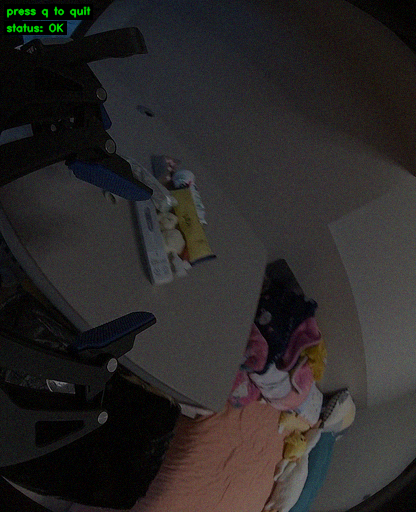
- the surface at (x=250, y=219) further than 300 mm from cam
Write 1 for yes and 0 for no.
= 1
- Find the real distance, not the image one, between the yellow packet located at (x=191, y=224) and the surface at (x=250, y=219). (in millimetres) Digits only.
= 314
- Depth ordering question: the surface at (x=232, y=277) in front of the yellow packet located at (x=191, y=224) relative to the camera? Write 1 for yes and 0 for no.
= 0
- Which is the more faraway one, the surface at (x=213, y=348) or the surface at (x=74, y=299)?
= surface at (x=213, y=348)
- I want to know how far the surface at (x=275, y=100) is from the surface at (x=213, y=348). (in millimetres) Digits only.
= 575
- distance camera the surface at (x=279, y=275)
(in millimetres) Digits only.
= 641
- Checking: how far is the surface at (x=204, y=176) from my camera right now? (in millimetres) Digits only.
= 518
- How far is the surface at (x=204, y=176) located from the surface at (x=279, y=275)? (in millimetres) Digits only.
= 410
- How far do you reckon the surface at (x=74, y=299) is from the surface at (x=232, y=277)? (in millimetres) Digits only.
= 319
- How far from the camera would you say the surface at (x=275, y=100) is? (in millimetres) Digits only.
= 348
